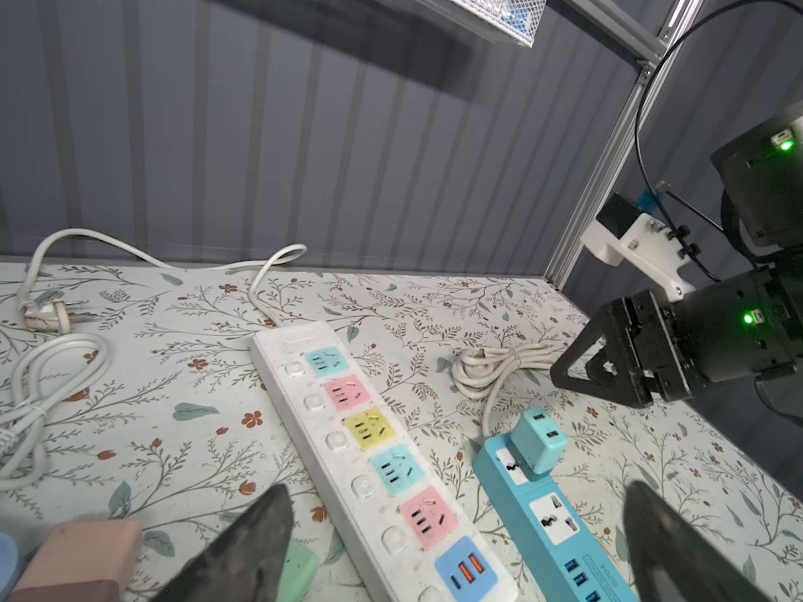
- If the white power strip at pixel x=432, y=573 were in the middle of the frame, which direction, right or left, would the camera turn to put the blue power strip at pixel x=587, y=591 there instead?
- right
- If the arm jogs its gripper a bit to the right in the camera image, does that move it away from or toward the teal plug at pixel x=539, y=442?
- toward
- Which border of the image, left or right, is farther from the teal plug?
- left
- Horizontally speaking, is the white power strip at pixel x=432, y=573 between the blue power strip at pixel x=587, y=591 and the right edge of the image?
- no
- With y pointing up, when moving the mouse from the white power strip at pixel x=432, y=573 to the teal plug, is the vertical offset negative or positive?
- positive
